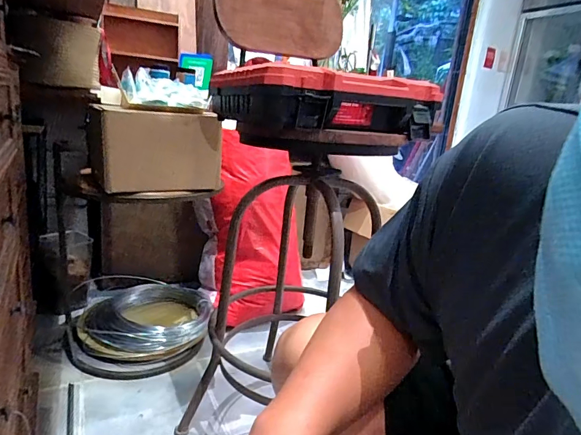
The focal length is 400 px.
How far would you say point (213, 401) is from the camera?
1.024m

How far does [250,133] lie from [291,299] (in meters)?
0.921

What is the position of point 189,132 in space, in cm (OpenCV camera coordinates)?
(-24.9, -21.0, 98.2)

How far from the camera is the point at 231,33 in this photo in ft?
2.737

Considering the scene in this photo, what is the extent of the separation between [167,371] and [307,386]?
0.897 m

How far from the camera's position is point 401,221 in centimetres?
40.0

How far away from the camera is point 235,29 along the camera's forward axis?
0.839 metres

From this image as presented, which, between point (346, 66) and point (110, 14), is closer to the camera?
point (110, 14)

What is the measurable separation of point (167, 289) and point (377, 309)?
1.159 m

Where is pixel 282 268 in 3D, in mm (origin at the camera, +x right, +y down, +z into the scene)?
(-30, 185, 1444)

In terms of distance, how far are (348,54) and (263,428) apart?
211.1 cm

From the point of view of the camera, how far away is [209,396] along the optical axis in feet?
3.407

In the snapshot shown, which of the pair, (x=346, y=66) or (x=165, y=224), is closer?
(x=165, y=224)

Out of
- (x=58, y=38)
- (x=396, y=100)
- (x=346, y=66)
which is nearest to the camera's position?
(x=396, y=100)

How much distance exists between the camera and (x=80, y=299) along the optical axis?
1390 mm

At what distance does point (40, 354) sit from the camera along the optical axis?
1125 mm

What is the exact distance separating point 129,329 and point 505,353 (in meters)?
1.078

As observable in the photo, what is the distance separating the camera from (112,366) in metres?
1.101

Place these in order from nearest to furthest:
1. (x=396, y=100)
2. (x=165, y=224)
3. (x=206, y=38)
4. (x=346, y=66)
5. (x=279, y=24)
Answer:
(x=396, y=100)
(x=279, y=24)
(x=165, y=224)
(x=206, y=38)
(x=346, y=66)

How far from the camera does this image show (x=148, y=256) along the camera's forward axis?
4.894 ft

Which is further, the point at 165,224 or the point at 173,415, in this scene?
the point at 165,224

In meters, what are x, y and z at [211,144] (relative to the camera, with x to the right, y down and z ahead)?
(-0.203, -0.186, 1.018)

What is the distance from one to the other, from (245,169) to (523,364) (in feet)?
3.864
